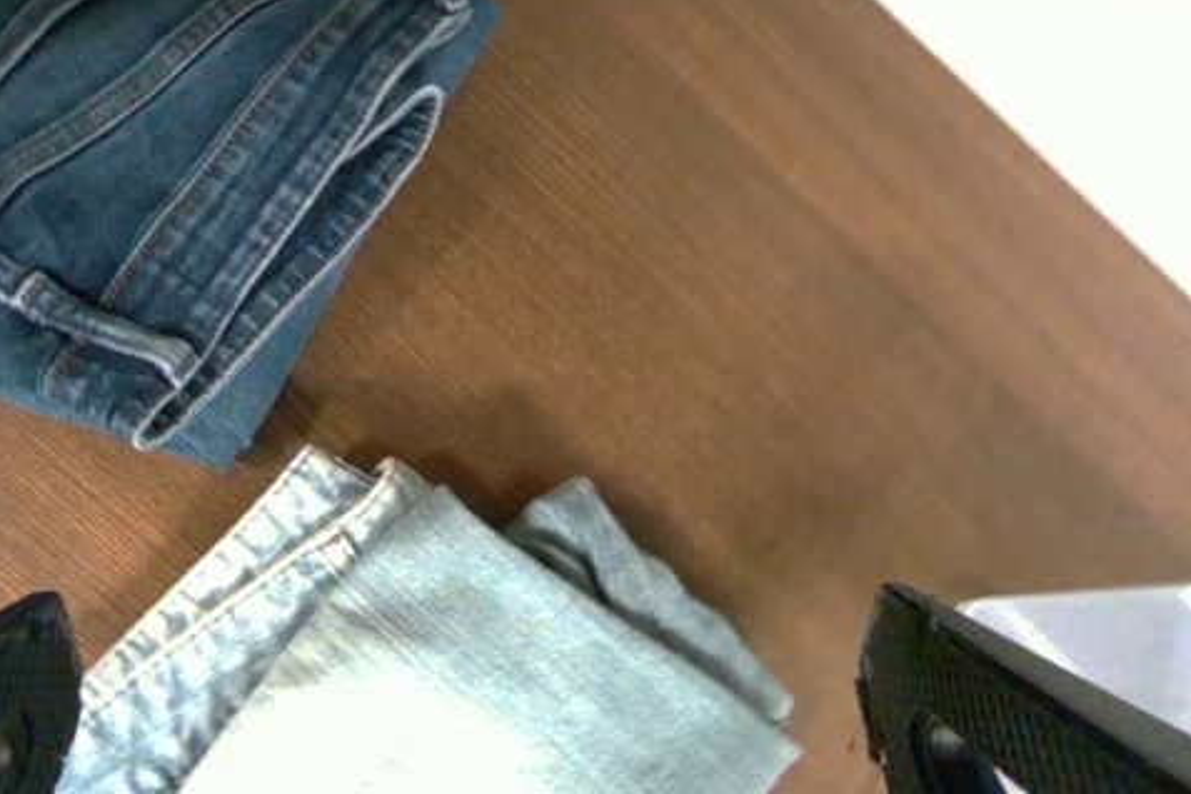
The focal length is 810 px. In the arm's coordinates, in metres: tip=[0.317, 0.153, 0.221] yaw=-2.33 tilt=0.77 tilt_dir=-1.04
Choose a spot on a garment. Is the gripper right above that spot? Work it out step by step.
Garment: at (66, 108)
Spot straight below the gripper: (316, 595)
Error right in the image ≈ -0.099 m
Error up in the image ≈ 0.161 m
Image right, in the arm's axes = (cos(yaw), sin(yaw)) = (cos(-2.33), sin(-2.33)) = (-0.688, -0.725)
Image up, in the arm's axes = (-sin(yaw), cos(yaw)) = (0.725, -0.688)
Move = error right * image right + error up * image up = -0.099 * (-0.688, -0.725) + 0.161 * (0.725, -0.688) = (0.185, -0.039) m
Target = tip + move = (0.317, 0.153) + (0.185, -0.039) = (0.502, 0.114) m
Length of the move = sqrt(0.185^2 + (-0.039)^2) = 0.189 m
Lined up (within 0.02 m)? 0.189 >= 0.02, so no
